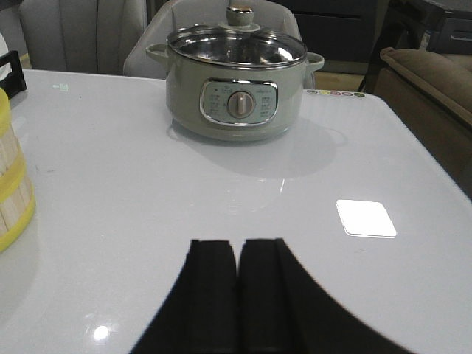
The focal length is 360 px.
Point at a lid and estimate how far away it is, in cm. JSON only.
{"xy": [238, 43], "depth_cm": 61.8}
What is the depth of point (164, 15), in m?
0.94
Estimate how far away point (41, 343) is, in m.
0.31
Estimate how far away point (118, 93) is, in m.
0.76
